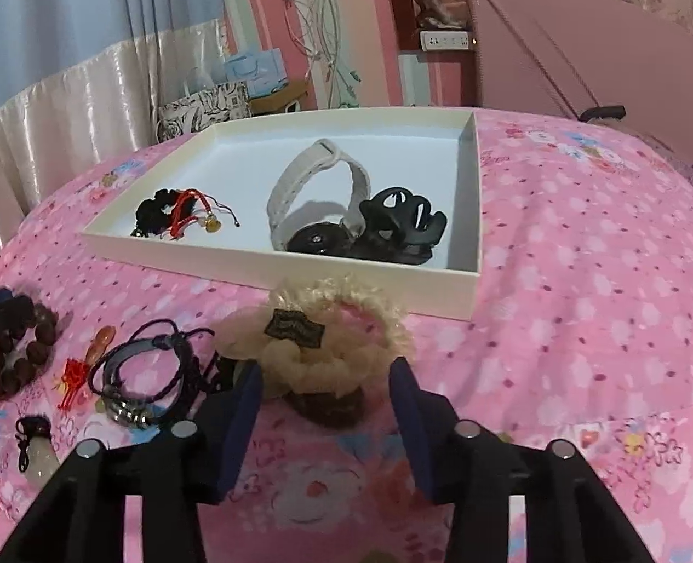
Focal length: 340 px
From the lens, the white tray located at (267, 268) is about 18.3 cm away.
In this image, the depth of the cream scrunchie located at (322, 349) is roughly 13.7 cm.
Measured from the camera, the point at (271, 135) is 37.9 cm away.
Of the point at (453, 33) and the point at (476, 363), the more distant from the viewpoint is the point at (453, 33).
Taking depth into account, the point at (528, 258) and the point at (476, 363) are 8.0 cm apart.
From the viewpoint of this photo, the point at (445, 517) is 9.8 cm away.
